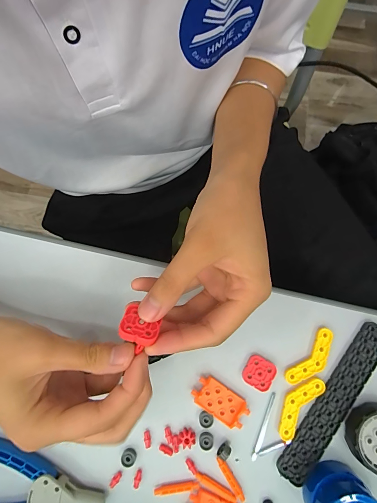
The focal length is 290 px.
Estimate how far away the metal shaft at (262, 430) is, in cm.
24.9
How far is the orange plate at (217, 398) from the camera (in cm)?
24.9
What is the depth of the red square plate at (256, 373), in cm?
25.3
